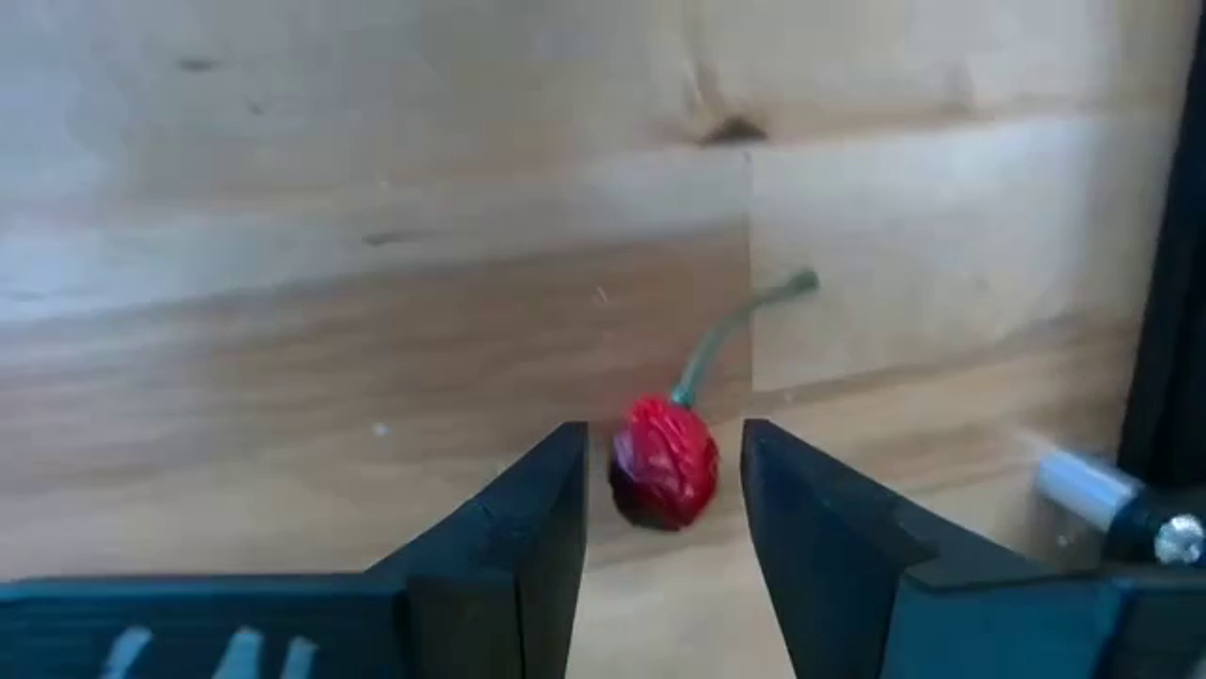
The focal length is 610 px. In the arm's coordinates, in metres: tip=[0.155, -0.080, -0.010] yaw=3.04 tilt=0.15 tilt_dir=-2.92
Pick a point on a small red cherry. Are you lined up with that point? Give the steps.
Small red cherry: at (664, 474)
Spot straight below the gripper: (676, 446)
Error right in the picture: about -0.003 m
Error up in the picture: about -0.003 m
Picture right, in the arm's axes = (cos(yaw), sin(yaw)) = (cos(3.04), sin(3.04)) = (-0.995, 0.101)
Picture up, in the arm's axes = (-sin(yaw), cos(yaw)) = (-0.101, -0.995)
Move = error right * picture right + error up * picture up = -0.003 * (-0.995, 0.101) + (-0.003) * (-0.101, -0.995) = (0.003, 0.003) m
New position = tip + move = (0.155, -0.080) + (0.003, 0.003) = (0.158, -0.077) m
Length of the move = sqrt(0.003^2 + 0.003^2) = 0.004 m
Lined up (within 0.02 m)? 0.004 < 0.02, so yes
